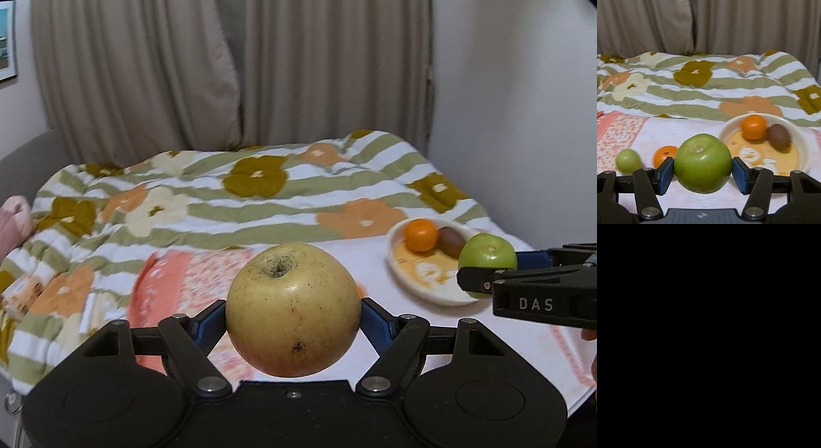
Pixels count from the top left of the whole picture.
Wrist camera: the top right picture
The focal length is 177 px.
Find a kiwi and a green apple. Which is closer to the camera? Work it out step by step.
Kiwi: pixel (778, 136), depth ≈ 34.5 cm
Green apple: pixel (702, 162), depth ≈ 12.2 cm
Depths: 12.2 < 34.5
Answer: green apple
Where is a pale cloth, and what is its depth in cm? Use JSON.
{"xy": [679, 132], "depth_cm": 42.7}
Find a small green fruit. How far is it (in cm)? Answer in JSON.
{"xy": [628, 158], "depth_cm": 31.4}
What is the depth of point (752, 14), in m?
1.117
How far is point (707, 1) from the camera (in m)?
1.090
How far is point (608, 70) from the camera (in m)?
1.223
